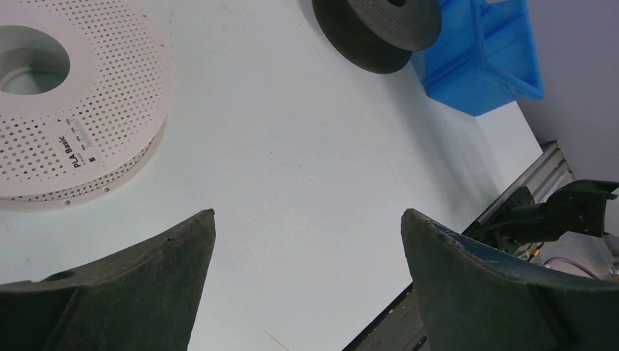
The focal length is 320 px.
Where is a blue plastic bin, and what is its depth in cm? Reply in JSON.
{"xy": [482, 69], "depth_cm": 44.8}
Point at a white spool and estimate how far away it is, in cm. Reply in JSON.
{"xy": [78, 128], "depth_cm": 22.7}
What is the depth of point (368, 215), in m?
0.416
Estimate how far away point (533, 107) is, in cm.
71.9
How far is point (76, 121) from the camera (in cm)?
22.8
